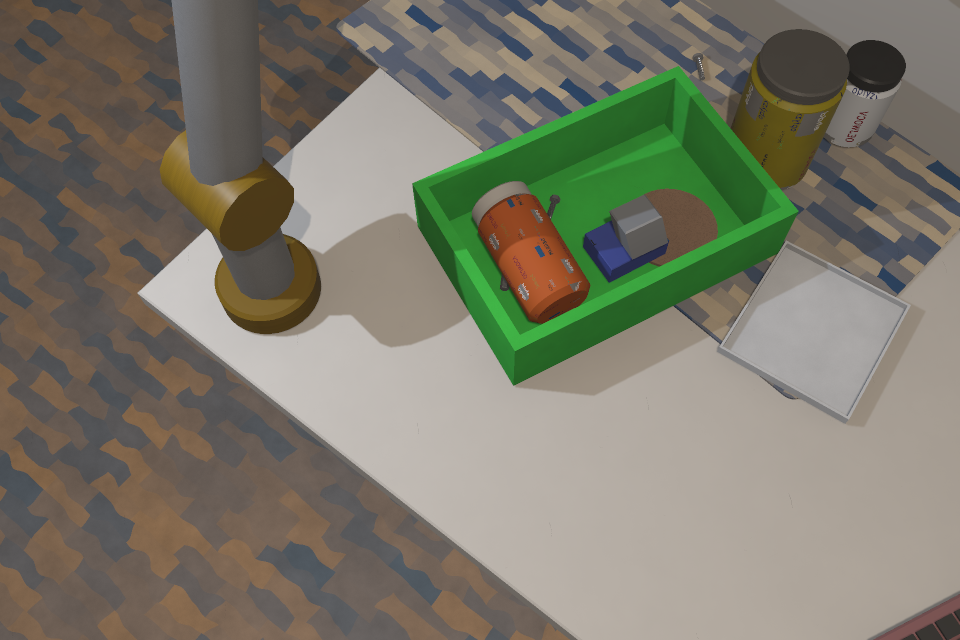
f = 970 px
I'm wondering how far the jar at (790, 101) is from the block at (638, 226). (in cm) Number only. -> 17.6
Let me check the distance from the point at (553, 187) to the tray at (815, 331). (in cm) Number only. -> 29.5
Find the distance between the block at (638, 226) and the camera. (in cm) Number only. -> 88.6
How far does the tray at (815, 331) lie from the point of view of this shot? (in cm) Number only. -> 92.0
Quick one: how much further out is the point at (739, 85) than the jar at (790, 101)? (in cm) Number only. -> 18.5
How far apart are the point at (884, 73) and the point at (739, 85) in real space, point to point? (in cm) Number only. -> 16.6
Depth to the point at (552, 57), please. (in cm) Number only. -> 108.5
